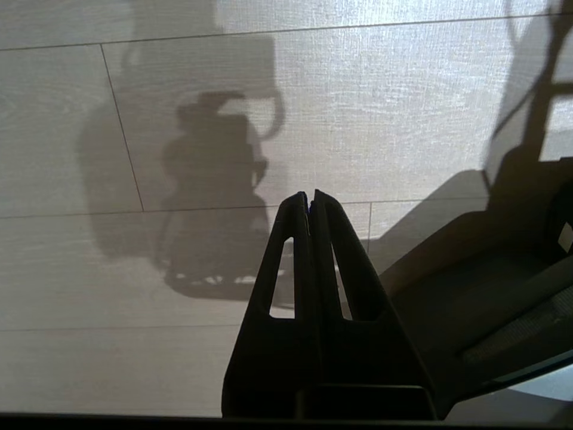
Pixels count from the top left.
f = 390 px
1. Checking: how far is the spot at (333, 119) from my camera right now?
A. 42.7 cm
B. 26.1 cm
A
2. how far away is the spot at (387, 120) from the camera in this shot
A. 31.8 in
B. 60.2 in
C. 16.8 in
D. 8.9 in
C
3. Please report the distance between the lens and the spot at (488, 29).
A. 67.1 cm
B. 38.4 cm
B
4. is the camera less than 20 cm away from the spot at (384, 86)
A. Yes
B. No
B
